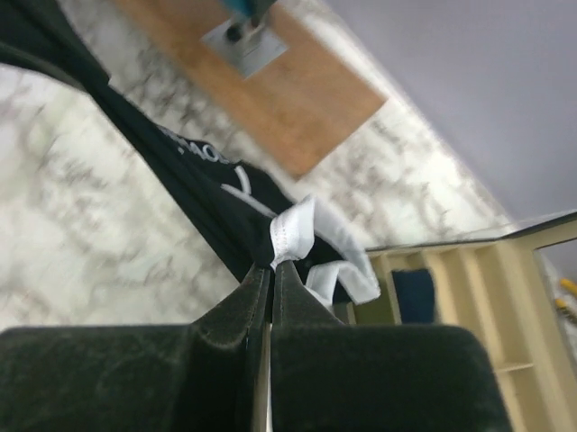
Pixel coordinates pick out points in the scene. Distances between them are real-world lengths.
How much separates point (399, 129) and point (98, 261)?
486 mm

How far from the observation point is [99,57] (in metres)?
0.515

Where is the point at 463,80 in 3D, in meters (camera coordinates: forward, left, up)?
(0.520, -0.256, 0.204)

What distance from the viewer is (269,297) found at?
0.336 feet

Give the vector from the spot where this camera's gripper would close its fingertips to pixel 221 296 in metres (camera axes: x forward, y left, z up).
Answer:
(0.292, 0.081, -0.079)

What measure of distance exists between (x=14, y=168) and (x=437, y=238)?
22.98 inches

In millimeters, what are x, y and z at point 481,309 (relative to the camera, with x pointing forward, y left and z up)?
(462, -251, -120)

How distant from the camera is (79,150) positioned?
1.524 ft

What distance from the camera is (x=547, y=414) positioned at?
16.89 inches

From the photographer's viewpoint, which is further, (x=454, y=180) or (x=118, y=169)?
(x=454, y=180)

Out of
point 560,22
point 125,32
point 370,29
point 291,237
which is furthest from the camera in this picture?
point 370,29

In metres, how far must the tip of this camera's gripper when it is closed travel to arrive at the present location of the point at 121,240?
0.355

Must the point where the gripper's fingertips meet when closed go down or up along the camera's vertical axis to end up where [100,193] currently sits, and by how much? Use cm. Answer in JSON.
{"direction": "up", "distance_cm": 5.0}

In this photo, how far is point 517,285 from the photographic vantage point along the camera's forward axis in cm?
47.8

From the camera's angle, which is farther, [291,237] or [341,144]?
[341,144]

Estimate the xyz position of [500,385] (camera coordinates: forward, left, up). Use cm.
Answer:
(46.2, -27.7, -22.2)

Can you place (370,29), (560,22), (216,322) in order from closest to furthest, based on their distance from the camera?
1. (216,322)
2. (560,22)
3. (370,29)

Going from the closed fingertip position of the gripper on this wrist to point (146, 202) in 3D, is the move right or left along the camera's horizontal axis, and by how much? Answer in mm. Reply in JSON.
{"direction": "left", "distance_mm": 182}

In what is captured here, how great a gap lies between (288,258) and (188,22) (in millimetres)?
552

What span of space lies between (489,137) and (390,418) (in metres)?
0.605

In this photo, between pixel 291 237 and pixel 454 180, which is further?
pixel 454 180

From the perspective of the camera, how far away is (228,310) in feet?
0.295

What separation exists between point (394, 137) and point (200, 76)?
0.319 meters

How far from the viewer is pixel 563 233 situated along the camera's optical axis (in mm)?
436

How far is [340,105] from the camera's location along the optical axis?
1.840 ft

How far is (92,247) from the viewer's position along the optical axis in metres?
0.429

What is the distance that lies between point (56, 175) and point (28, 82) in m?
0.150
